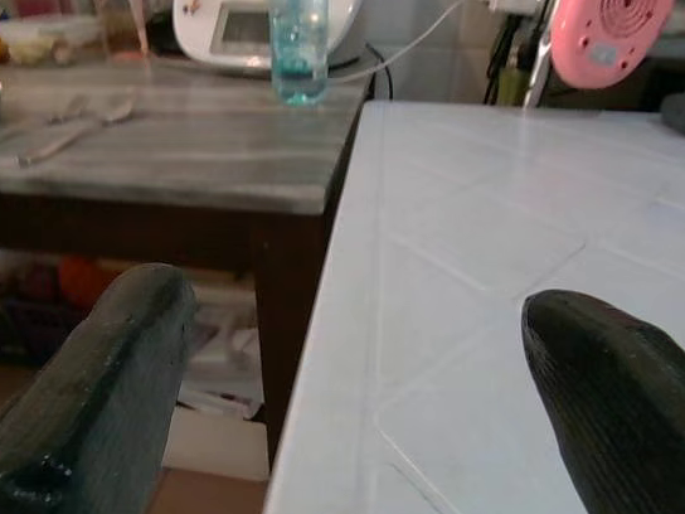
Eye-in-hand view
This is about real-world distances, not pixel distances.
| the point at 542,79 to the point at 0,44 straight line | 83 cm |
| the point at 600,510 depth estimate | 8 cm |
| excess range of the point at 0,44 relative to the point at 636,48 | 23 cm |
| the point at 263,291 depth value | 48 cm |
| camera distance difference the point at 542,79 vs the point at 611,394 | 60 cm |
